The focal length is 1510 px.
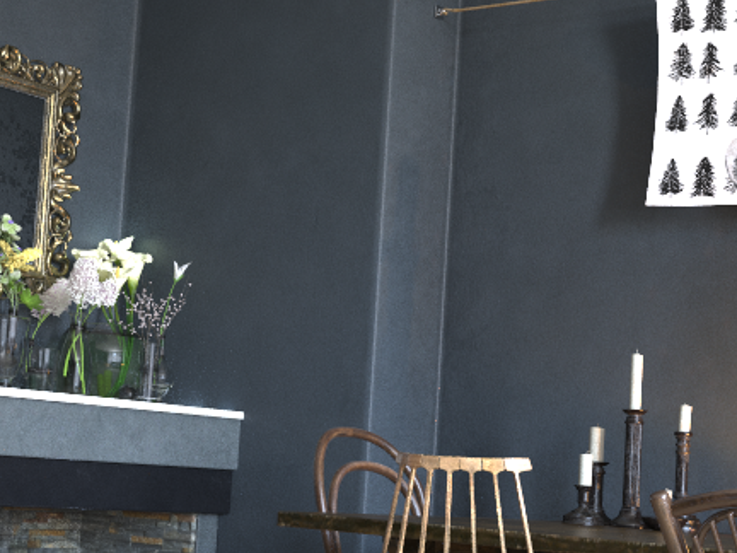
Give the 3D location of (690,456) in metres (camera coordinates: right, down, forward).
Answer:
(0.81, 0.45, 3.82)

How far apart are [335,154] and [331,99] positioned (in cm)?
16

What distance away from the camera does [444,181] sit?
442cm

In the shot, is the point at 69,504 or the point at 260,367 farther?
the point at 260,367

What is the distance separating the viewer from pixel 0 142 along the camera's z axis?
4.53 metres

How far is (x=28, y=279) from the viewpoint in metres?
4.58

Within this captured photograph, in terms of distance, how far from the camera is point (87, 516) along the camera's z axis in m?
4.66

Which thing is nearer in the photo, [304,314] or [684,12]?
[684,12]

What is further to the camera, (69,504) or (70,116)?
(70,116)

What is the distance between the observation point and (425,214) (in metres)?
4.35

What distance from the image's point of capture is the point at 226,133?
4.65 m

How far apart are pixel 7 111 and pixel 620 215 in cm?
186

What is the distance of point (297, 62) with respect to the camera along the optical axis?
4.49m

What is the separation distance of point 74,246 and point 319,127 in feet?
3.05

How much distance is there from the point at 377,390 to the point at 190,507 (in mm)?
655

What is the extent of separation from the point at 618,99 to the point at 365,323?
2.98 ft

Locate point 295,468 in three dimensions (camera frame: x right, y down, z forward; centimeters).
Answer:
(-21, 55, 427)

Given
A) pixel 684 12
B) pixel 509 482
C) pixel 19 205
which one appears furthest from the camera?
pixel 19 205

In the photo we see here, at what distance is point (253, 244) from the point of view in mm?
4506

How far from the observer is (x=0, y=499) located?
3795 mm

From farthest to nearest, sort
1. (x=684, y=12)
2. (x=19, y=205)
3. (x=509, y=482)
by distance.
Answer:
(x=19, y=205) → (x=509, y=482) → (x=684, y=12)

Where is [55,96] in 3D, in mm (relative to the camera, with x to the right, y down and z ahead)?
(-971, -557, 4684)

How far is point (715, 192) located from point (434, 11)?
42.4 inches
